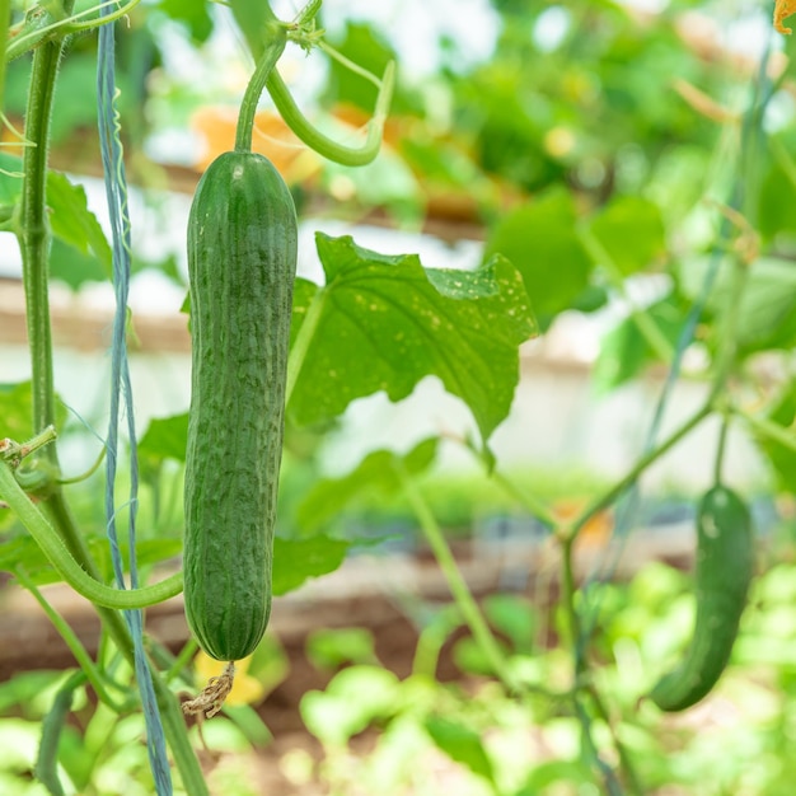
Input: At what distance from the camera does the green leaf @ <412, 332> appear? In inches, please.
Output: 24.0
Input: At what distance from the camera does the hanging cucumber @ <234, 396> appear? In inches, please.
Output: 17.8
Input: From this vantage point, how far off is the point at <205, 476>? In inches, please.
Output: 17.9
